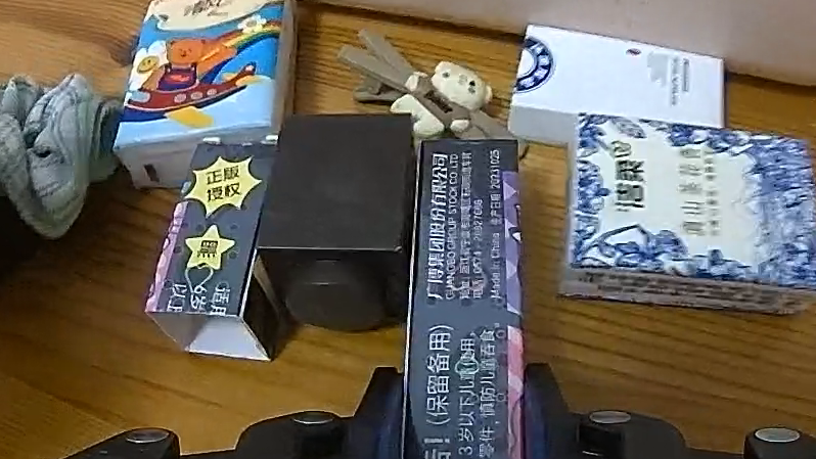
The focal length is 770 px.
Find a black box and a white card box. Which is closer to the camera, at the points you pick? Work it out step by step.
Black box: pixel (334, 233), depth ≈ 16.4 cm
White card box: pixel (622, 97), depth ≈ 20.9 cm
Comparison: 16.4 < 20.9
Answer: black box
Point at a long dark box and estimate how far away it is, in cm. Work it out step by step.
Pixel: (467, 311)
Edges: (404, 369), (523, 370)
Size in pixels = √((523 − 404)² + (370 − 369)²) = 119 px
Actual size ≈ 2.1 cm
Distance from the camera = focal length × actual size / size in pixels = 770 × 2.1 / 119 = 13.6 cm
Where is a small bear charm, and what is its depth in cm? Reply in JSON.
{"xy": [425, 92], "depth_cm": 21.8}
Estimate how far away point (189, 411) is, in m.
0.17
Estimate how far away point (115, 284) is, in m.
0.19
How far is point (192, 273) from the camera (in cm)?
16.6
